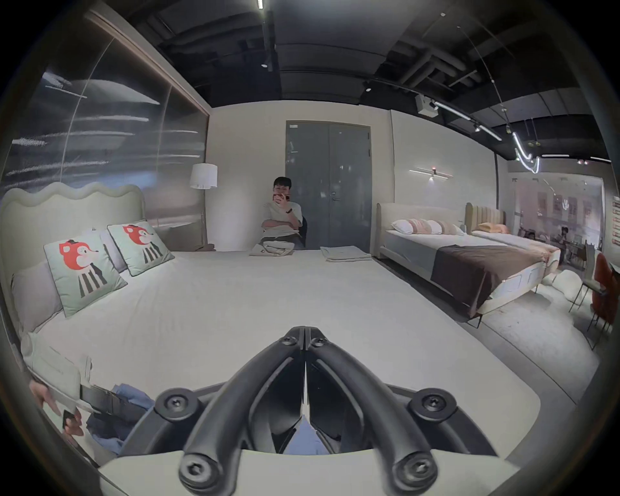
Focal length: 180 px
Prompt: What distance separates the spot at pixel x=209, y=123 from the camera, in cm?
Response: 241.5 cm

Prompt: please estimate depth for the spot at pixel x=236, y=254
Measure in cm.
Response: 125.4 cm

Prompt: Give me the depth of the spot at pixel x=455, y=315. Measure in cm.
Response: 122.3 cm

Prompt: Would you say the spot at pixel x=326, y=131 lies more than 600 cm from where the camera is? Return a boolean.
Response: False

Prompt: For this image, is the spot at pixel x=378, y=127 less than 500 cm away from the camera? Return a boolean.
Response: True

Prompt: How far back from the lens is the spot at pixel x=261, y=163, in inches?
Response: 105.2 in

